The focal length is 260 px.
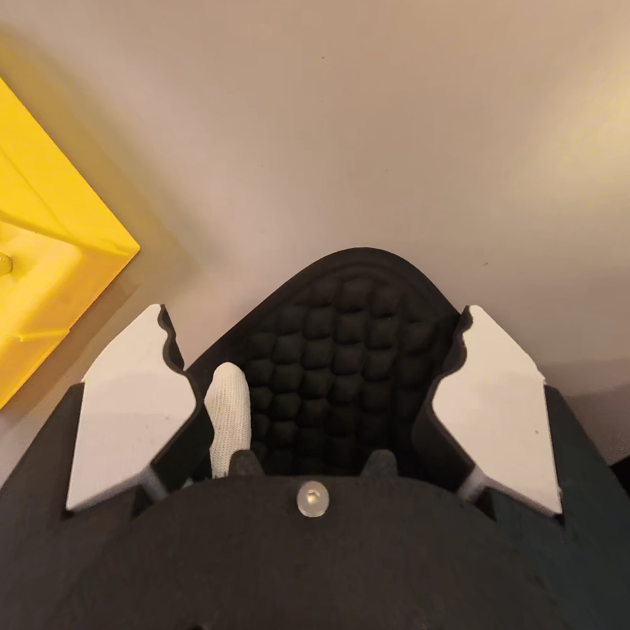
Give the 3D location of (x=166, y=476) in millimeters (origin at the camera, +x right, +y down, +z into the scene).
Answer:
(-34, 37, 60)

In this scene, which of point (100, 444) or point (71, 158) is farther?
point (71, 158)

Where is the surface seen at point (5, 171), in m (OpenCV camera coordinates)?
(-0.144, -0.067, 0.123)

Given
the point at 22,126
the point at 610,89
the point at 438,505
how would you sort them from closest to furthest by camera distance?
the point at 438,505
the point at 610,89
the point at 22,126

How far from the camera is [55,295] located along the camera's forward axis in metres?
0.145

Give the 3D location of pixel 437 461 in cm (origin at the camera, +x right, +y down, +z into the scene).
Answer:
(3.1, 3.7, 6.7)

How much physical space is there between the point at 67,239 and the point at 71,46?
17.6cm

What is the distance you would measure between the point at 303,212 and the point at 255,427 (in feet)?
0.428

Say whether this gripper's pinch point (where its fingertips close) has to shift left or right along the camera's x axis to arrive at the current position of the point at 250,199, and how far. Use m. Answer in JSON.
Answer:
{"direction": "left", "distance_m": 0.042}

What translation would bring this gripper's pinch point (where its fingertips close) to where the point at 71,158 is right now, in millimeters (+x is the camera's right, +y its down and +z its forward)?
(-179, -104, 51)

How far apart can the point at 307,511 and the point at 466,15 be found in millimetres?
238

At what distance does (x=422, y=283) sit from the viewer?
136mm

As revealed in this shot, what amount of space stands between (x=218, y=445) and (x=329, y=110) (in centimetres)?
18.8

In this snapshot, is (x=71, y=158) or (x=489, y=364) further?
(x=71, y=158)

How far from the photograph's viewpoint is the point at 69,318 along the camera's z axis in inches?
6.67

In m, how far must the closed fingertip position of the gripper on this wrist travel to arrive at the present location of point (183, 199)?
0.118

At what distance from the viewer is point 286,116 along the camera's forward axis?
163mm

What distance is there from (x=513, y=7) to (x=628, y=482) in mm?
260

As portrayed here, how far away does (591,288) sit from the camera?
0.141 m

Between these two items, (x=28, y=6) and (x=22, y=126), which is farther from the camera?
(x=28, y=6)

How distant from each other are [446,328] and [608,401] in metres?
0.102

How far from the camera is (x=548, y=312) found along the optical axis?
145 millimetres

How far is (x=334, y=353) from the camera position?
0.459 feet

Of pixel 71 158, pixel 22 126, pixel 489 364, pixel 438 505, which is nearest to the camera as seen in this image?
pixel 438 505

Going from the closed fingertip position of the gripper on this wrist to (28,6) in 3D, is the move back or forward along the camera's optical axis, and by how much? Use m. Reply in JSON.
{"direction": "forward", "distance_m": 0.052}

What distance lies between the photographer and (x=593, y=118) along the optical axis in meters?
0.136

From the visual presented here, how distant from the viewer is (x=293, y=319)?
0.142 m
